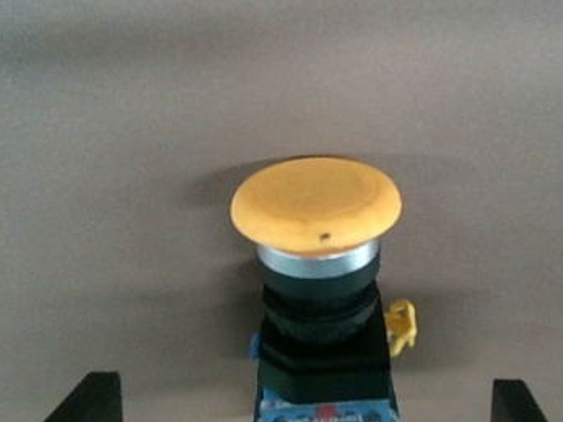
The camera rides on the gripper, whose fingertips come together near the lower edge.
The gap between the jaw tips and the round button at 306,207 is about 63 millimetres.
